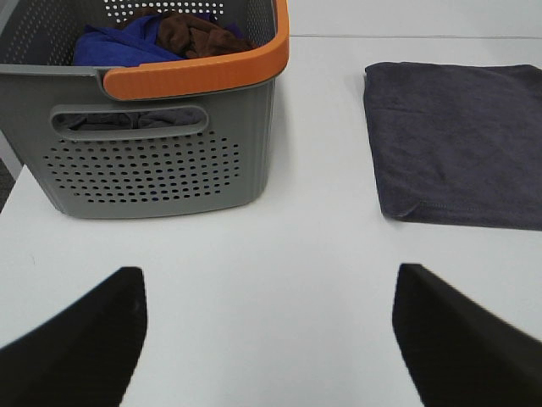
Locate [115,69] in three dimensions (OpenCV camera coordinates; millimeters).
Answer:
(-107, -81, 294)

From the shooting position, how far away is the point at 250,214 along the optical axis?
1.490 ft

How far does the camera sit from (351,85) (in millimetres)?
620

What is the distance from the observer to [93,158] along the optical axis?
1.190 feet

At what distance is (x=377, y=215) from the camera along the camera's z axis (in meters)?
0.46

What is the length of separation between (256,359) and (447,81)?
0.49 meters

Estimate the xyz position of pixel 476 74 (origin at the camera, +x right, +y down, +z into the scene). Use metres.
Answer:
(0.318, -0.170, 0.647)

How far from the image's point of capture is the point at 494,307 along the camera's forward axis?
0.39 metres

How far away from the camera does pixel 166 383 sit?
33.9 centimetres

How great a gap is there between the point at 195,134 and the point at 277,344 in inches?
7.61

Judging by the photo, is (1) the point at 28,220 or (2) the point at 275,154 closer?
(1) the point at 28,220

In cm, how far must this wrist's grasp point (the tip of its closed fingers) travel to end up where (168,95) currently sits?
22.4

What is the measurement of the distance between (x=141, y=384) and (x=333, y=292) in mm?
182

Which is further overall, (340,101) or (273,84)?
(340,101)

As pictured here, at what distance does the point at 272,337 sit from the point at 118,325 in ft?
0.94

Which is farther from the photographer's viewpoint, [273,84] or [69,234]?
[69,234]

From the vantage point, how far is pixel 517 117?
0.58 meters

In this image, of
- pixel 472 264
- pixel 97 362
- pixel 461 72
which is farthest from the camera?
pixel 461 72

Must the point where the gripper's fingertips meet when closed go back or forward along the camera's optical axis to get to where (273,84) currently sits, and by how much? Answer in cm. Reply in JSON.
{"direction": "forward", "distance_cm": 23.1}

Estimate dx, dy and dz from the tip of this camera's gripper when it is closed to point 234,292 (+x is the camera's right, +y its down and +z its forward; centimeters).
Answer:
(-3.3, 6.9, 27.2)

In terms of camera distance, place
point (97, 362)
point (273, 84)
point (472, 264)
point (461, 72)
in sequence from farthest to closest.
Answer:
1. point (461, 72)
2. point (472, 264)
3. point (273, 84)
4. point (97, 362)

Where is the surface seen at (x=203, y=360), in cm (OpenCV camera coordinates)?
(-5.5, 14.6, 35.1)

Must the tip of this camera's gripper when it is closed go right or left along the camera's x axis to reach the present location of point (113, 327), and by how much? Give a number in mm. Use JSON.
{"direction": "left", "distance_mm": 36}

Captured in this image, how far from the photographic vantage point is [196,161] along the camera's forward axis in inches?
15.02

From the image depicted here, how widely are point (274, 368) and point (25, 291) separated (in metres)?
0.24

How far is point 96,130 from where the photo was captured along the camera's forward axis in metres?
0.34

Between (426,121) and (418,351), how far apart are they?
50.8 cm
